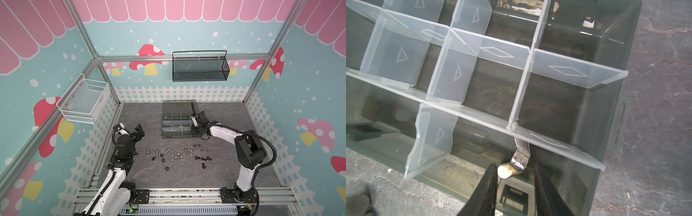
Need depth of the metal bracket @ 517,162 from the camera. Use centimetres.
approx. 12.5 centimetres

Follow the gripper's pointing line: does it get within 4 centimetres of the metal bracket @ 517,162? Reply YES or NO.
YES

